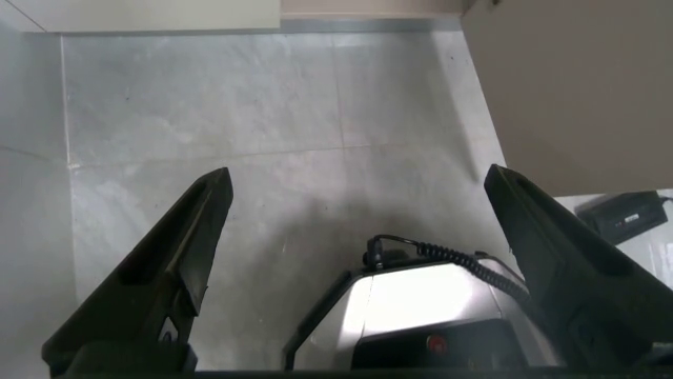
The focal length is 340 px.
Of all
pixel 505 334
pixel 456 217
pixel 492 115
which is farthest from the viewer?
pixel 456 217

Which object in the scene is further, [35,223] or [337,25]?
[337,25]

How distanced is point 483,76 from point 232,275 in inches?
26.37

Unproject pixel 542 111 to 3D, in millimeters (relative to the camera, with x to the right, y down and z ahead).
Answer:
(358, -138, 598)

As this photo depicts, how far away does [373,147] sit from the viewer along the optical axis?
80.7 cm

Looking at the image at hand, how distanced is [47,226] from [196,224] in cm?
67.9

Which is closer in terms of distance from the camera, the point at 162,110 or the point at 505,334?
the point at 505,334

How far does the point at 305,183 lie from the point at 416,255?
0.310 meters

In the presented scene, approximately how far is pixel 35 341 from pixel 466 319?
0.727 m

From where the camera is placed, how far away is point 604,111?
499mm

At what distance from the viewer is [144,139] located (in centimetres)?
72.9

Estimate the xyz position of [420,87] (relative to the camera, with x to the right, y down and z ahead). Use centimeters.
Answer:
(20.3, -24.9, 83.7)

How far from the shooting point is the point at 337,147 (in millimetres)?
793

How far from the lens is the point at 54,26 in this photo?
1.942ft

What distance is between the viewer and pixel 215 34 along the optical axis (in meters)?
0.759

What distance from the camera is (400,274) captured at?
53.2cm

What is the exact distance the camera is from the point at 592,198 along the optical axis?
2.837ft

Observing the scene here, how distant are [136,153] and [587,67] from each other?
0.825 metres

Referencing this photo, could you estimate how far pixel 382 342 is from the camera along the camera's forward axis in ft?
1.737

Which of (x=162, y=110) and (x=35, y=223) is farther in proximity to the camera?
(x=162, y=110)

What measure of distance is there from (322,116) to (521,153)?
0.422 metres

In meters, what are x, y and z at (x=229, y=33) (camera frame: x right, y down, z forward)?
(-0.235, -0.349, 0.766)

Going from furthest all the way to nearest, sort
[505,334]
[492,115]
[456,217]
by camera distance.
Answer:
1. [456,217]
2. [492,115]
3. [505,334]
